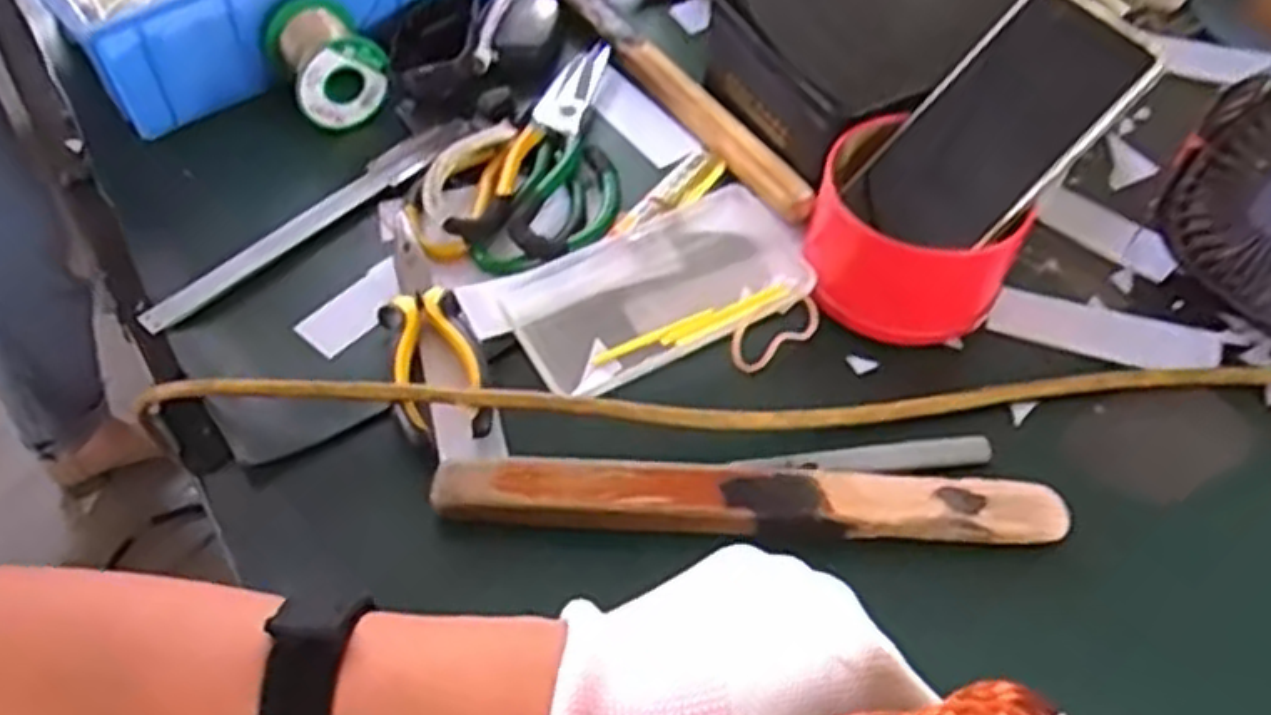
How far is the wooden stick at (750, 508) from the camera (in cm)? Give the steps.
Edge pixels: (431, 488), (1069, 516)
Physical size across the view ≈ 28.9 cm
Size in the image = sqrt((1069 - 431)^2 + (516 - 488)^2) = 639 px
Focal length ≈ 1030 px
Distance = focal length * physical size / size in the image = 1030 * 28.9 / 639 = 46.6 cm
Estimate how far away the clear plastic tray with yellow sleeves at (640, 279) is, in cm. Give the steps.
Edge pixels: (527, 357), (793, 230)
Physical size across the view ≈ 15.7 cm
Size in the image = sqrt((793 - 527)^2 + (357 - 230)^2) = 295 px
Distance = focal length * physical size / size in the image = 1030 * 15.7 / 295 = 54.8 cm
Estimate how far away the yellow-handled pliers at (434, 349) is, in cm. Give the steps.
Edge pixels: (398, 210), (460, 460)
Physical size across the view ≈ 13.4 cm
Size in the image = sqrt((460 - 398)^2 + (460 - 210)^2) = 258 px
Distance = focal length * physical size / size in the image = 1030 * 13.4 / 258 = 53.5 cm
